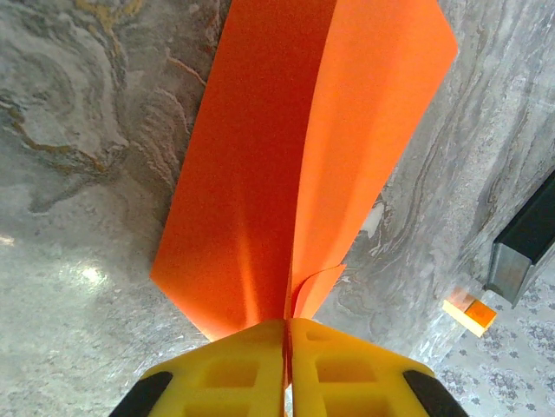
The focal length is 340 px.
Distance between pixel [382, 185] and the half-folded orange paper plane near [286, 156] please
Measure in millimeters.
roughly 71 millimeters
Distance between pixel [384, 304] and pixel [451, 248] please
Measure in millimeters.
roughly 83 millimeters
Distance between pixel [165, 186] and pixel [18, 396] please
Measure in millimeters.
roughly 71 millimeters
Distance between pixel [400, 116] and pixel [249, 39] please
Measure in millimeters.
roughly 71 millimeters
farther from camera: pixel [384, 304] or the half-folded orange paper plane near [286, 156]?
Pixel [384, 304] is farther.
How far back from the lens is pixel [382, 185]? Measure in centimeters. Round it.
About 15 centimeters from the camera.
